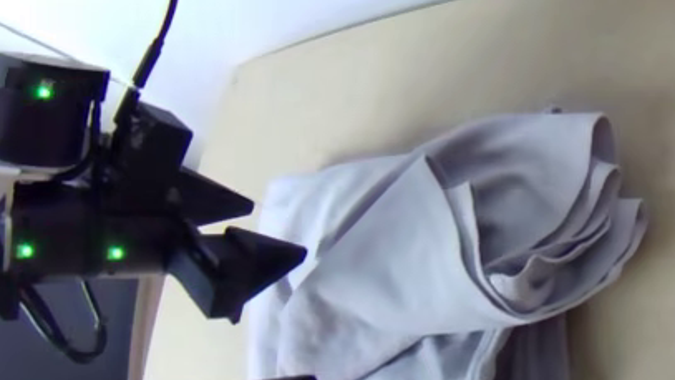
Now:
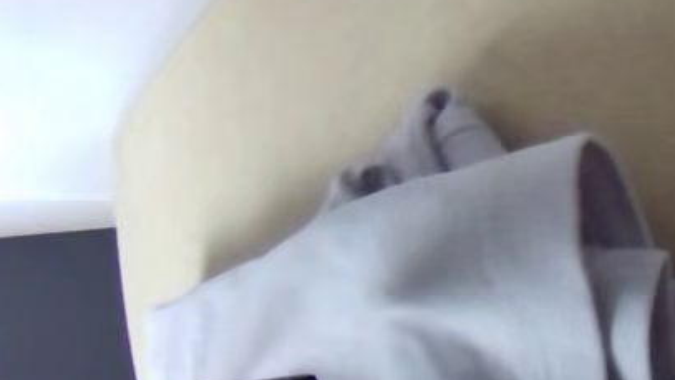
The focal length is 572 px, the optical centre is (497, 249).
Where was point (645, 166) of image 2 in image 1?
[635, 156]
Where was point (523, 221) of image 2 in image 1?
[593, 145]
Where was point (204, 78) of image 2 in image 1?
[383, 53]
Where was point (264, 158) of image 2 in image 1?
[424, 112]
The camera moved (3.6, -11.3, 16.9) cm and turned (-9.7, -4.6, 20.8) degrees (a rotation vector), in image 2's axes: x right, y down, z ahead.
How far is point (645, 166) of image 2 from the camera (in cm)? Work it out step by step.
In image 1: (635, 156)
Lens distortion: small
Corrected for the turn = (635, 156) rotated by (9.7, 4.6, -20.8) degrees = (628, -4)
Shift in y = -4 − 166 = -170 px
Pixels from centre = -4 − 249 = -253 px
Depth = (focal length × move down − pixels from centre × move ahead) ÷ shift = (572 × (-11.3) − (-253) × 16.9) ÷ (-170) = (-6463.6 − (-4275.7)) ÷ (-170) = -2187.9 ÷ (-170) = 12.9 cm
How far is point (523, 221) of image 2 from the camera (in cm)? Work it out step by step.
In image 1: (593, 145)
Lens distortion: small
Corrected for the turn = (593, 145) rotated by (9.7, 4.6, -20.8) degrees = (582, 2)
Shift in y = 2 − 221 = -219 px
Pixels from centre = 2 − 249 = -247 px
Depth = (focal length × move down − pixels from centre × move ahead) ÷ shift = (572 × (-11.3) − (-247) × 16.9) ÷ (-219) = (-6463.6 − (-4174.3)) ÷ (-219) = -2289.3 ÷ (-219) = 10.5 cm
